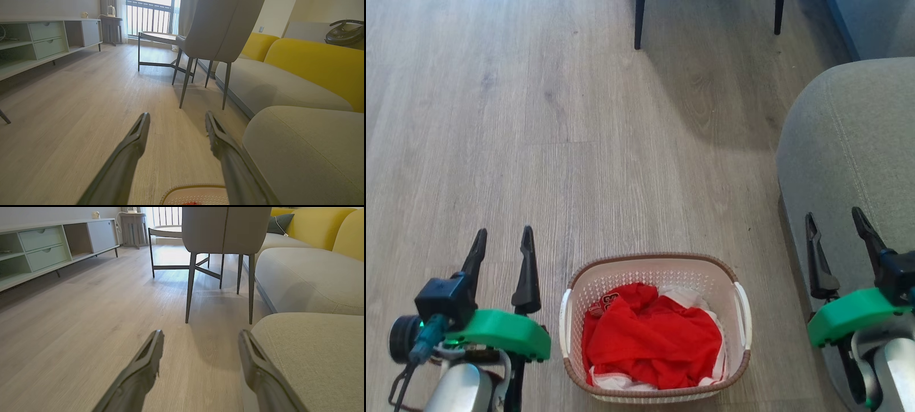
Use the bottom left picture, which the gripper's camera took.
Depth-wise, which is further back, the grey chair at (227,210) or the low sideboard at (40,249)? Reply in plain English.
Seen from the camera, of the grey chair at (227,210) and the low sideboard at (40,249) the further one is the low sideboard.
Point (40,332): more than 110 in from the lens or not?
No
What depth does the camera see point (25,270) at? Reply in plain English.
The camera is separated from point (25,270) by 150.4 cm.
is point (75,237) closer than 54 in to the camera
No
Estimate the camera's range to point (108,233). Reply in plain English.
Seen from the camera, point (108,233) lies at a depth of 243.3 cm.
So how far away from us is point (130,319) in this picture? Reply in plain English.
In camera coordinates, point (130,319) has a depth of 119.6 cm.
